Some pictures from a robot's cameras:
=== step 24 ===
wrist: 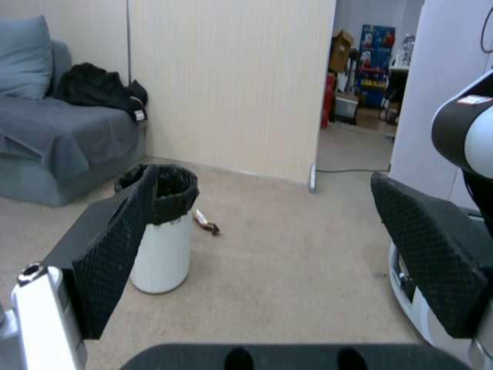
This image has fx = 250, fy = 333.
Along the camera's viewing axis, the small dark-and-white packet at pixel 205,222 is 1.13 m out.
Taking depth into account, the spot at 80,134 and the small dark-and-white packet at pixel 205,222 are 0.65 m apart.
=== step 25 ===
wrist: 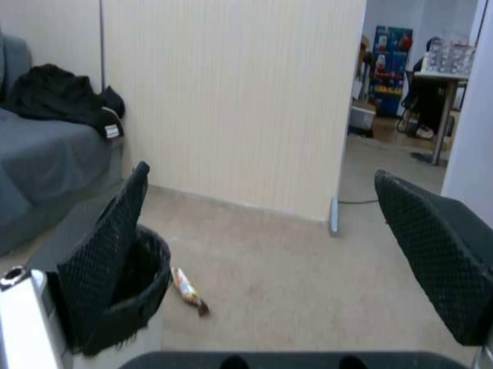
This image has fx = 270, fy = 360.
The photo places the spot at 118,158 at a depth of 1.49 m.
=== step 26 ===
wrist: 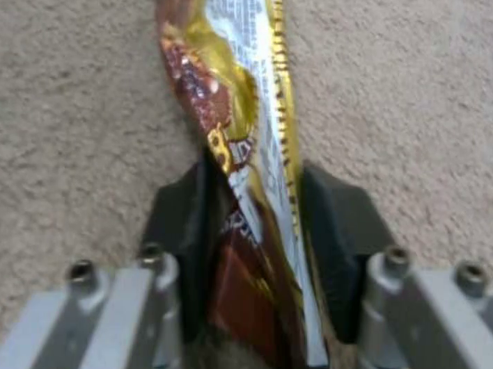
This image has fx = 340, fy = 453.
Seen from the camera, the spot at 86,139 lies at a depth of 0.15 m.
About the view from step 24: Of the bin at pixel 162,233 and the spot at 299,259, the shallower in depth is the bin at pixel 162,233.
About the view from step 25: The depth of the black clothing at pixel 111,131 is 1.33 m.
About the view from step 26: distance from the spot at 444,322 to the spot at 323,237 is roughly 0.04 m
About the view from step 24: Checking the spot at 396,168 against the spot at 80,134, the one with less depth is the spot at 80,134.
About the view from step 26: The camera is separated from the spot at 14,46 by 0.16 m.
